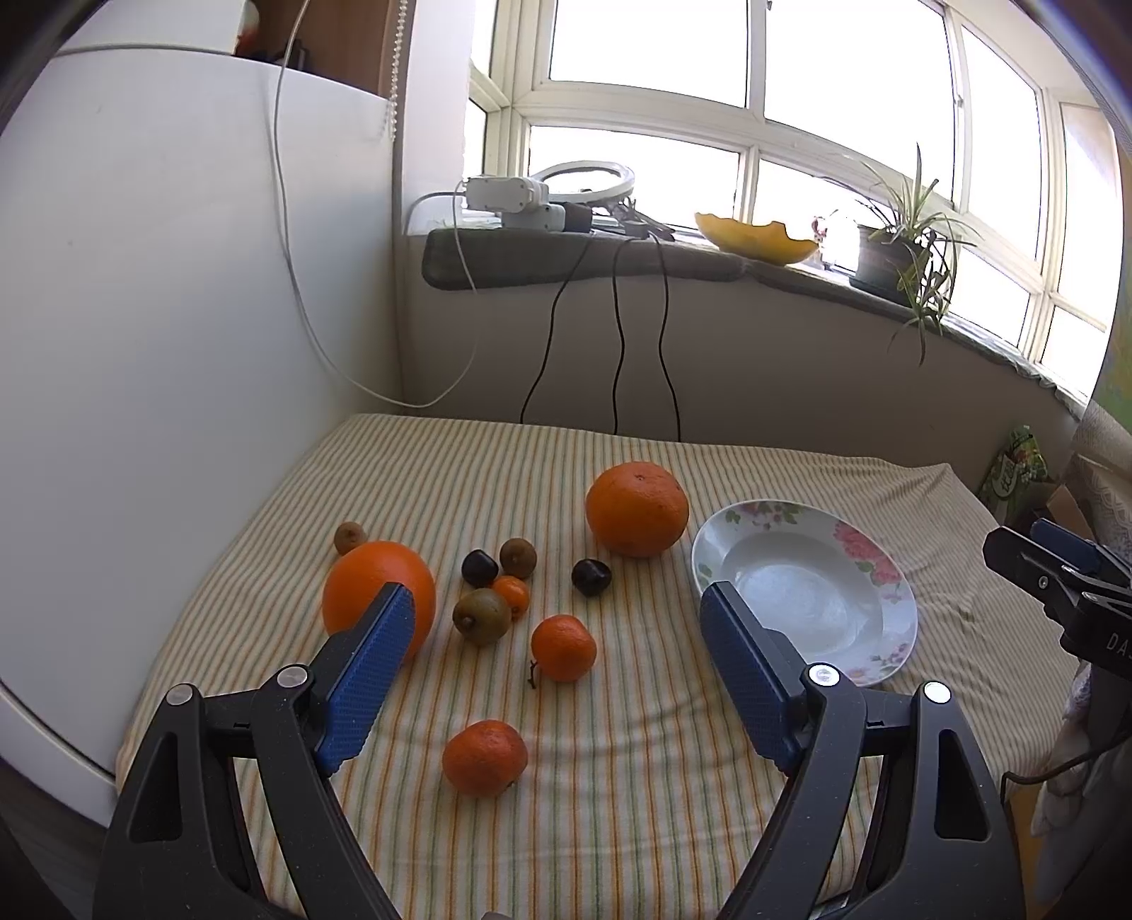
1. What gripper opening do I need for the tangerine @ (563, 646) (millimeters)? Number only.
34
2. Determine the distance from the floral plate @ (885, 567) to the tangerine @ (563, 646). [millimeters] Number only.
253
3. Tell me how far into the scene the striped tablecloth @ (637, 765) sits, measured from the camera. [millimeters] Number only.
177
